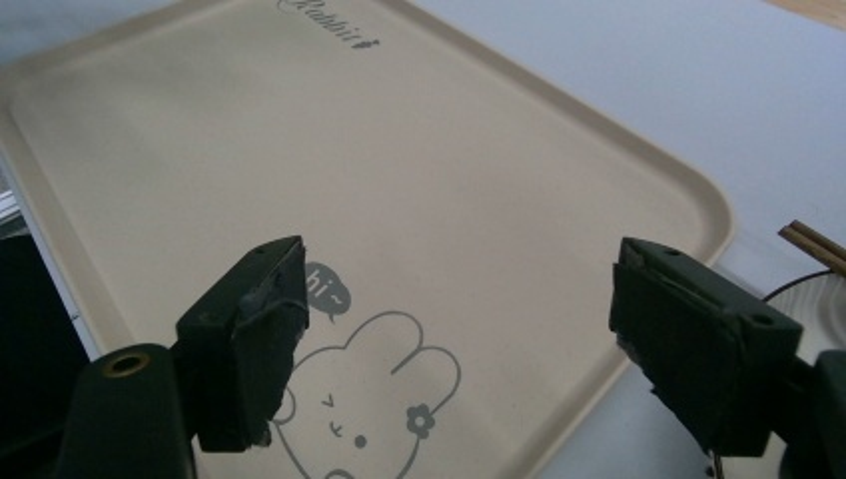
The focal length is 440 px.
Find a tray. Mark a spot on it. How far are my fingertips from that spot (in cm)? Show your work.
Where the fingertips would meet: pixel (456, 264), depth ~ 11.2 cm
Tray: pixel (238, 124), depth ~ 26.6 cm
Forward = object depth - fingertip depth = 26.6 - 11.2 = 15.4 cm
Right of the fingertips ~ -12.2 cm
Down from the fingertips ~ -7.7 cm
Straight-line distance = sqrt(forward**2 + right**2 + down**2) = sqrt(15.4**2 + (-12.2)**2 + (-7.7)**2) = 21.1 cm
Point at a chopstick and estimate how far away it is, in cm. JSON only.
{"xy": [827, 252], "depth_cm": 16.9}
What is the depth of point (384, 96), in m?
0.276
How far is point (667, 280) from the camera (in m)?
0.080
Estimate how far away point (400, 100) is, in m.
0.274
